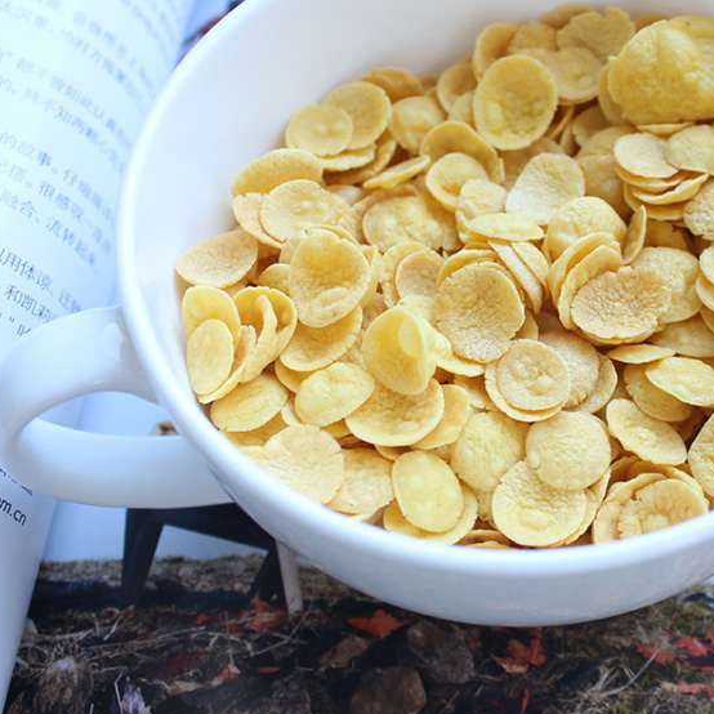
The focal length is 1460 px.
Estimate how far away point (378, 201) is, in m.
0.236
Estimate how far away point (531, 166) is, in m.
0.235
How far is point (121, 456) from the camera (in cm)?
20.6
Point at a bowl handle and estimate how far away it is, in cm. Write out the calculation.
Pixel: (81, 451)
Opposite edges: (7, 351), (195, 505)
Apparent size = √((195 - 7)² + (505 - 351)²) = 243 px
True size ≈ 3.4 cm
Distance from the camera = focal length · true size / apparent size = 1460 · 3.4 / 243 = 20.4 cm
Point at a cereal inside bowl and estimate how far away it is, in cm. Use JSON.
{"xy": [531, 288], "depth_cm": 22.0}
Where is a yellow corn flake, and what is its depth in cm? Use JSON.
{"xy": [675, 71], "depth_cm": 23.0}
